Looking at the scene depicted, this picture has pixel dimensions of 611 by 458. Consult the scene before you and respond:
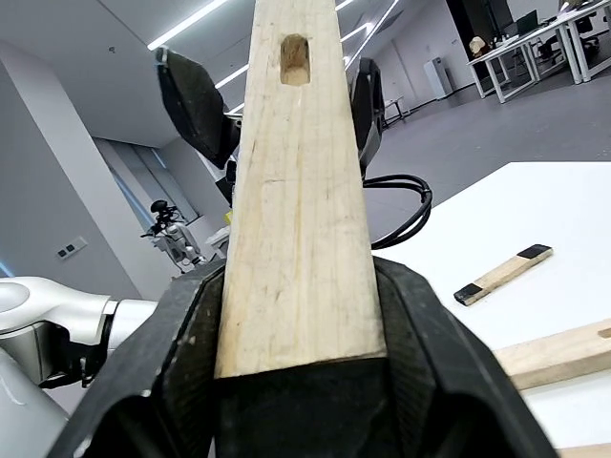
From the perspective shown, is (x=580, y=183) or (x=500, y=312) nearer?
(x=500, y=312)

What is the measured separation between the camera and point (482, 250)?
470 mm

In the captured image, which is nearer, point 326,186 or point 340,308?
point 340,308

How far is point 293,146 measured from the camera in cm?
10.1

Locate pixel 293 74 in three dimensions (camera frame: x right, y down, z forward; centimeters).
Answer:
(-0.4, -7.0, 11.8)

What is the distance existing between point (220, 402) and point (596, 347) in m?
0.319

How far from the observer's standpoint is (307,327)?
0.071 meters

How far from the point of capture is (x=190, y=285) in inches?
2.81

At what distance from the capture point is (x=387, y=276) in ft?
0.239

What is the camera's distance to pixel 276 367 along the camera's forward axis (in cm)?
6.7

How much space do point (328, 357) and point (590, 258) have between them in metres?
0.436

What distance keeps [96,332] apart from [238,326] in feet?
0.892

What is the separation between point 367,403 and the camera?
66mm

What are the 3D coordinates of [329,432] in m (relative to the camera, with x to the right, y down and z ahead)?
(0.006, 0.041, 0.064)

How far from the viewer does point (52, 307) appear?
265 millimetres

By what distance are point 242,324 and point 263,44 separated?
114mm

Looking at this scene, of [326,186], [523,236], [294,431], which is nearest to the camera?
[294,431]

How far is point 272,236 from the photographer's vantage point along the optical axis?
0.273ft

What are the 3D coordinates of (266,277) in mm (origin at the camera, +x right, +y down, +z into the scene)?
(-10, 8, 77)

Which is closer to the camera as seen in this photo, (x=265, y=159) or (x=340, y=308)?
(x=340, y=308)

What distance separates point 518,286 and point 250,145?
404 mm

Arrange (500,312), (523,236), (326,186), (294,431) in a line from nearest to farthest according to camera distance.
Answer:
(294,431) < (326,186) < (500,312) < (523,236)

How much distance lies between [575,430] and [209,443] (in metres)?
0.292
